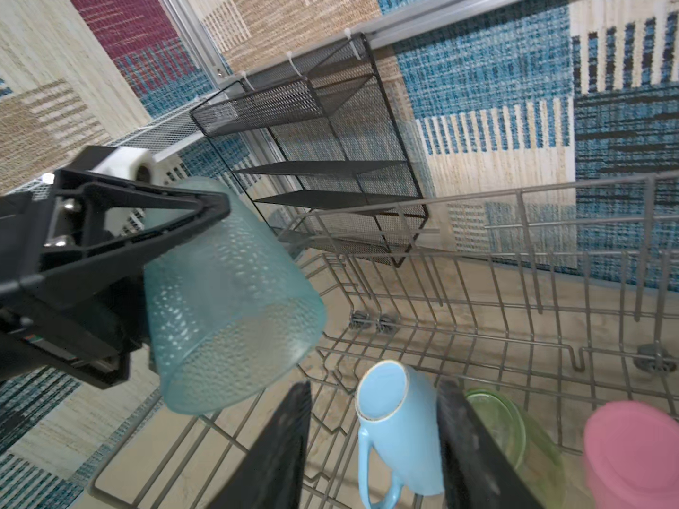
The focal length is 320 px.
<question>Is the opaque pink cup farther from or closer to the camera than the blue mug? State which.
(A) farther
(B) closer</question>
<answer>B</answer>
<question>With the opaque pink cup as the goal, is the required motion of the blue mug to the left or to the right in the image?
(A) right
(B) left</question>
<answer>A</answer>
